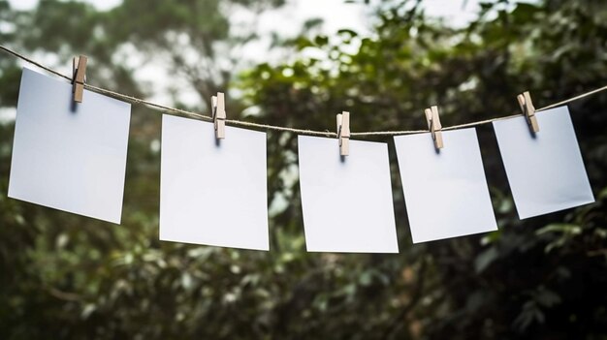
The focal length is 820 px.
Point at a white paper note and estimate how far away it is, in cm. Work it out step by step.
Position in the image: (69, 148)
Edge pixels: (28, 69), (106, 220)
Size in pixels = sqrt((106 - 28)**2 + (220 - 69)**2) = 170 px
Physical size ~ 21.8 cm
Depth = focal length * physical size / size in pixels = 820 * 21.8 / 170 = 105.2 cm
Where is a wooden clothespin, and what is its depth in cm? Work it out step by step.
Position in the image: (79, 77)
Edge pixels: (78, 102), (80, 54)
Size in pixels = sqrt((80 - 78)**2 + (102 - 54)**2) = 48 px
Physical size ~ 6.2 cm
Depth = focal length * physical size / size in pixels = 820 * 6.2 / 48 = 105.9 cm
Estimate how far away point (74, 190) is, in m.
1.052
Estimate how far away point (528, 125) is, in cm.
124.1
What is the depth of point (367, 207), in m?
1.205
